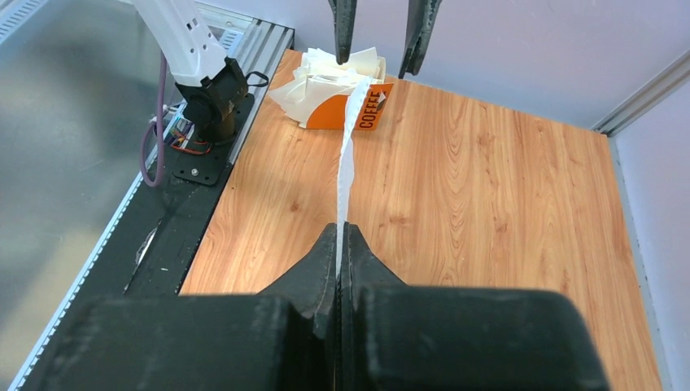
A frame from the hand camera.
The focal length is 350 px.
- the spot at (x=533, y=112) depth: 31.0 inches
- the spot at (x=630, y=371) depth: 20.1 inches
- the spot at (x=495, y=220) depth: 23.7 inches
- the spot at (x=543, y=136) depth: 28.0 inches
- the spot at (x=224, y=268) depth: 19.5 inches
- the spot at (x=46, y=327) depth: 16.8 inches
